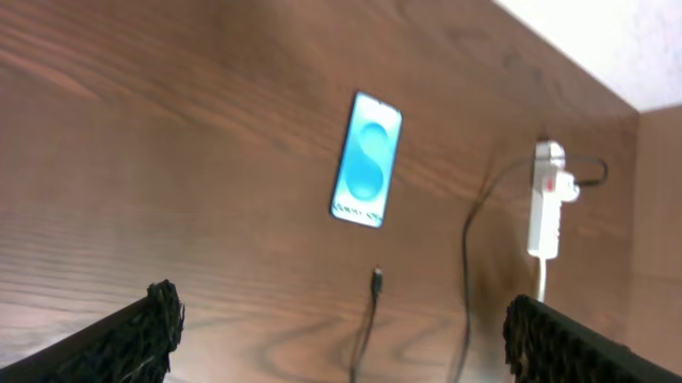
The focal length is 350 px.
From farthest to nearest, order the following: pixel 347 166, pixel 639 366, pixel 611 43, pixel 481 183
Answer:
pixel 611 43
pixel 481 183
pixel 347 166
pixel 639 366

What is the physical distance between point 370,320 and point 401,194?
0.554 feet

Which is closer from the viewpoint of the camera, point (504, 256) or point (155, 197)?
point (155, 197)

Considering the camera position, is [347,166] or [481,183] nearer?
[347,166]

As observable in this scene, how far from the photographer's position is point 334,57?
41.9 cm

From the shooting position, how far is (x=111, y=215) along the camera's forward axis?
30.0 centimetres

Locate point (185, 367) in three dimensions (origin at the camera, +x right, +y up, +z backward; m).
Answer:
(-0.150, -0.168, -0.328)

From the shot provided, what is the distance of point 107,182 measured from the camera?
0.982ft

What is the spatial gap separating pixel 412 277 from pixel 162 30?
0.409m

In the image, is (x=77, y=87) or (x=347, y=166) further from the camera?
(x=347, y=166)

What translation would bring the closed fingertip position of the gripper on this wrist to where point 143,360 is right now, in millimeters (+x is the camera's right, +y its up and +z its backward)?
(-48, -7, 12)

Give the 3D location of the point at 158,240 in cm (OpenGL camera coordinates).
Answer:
(-17.1, -4.5, -31.8)

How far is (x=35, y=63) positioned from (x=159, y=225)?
16.1cm

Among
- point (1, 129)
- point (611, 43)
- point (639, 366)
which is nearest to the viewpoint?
point (639, 366)

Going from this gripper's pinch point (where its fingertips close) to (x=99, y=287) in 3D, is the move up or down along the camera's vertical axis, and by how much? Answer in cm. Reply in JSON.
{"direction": "down", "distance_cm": 4.9}

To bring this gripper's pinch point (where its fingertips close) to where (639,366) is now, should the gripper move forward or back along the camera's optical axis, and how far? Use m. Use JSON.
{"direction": "back", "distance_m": 0.035}

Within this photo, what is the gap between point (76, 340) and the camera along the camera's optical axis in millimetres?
66

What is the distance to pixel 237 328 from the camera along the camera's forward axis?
0.353 metres

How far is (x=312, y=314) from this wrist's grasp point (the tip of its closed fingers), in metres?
0.322

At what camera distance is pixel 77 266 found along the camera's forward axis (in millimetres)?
287

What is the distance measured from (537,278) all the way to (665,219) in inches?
17.70

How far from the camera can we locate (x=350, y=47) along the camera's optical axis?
43.1cm

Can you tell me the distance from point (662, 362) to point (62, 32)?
45.86 inches

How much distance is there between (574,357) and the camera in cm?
7.1

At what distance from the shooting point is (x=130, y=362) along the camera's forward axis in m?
0.079

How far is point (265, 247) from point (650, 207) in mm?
958

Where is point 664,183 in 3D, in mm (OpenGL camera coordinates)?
(774, 21, -825)
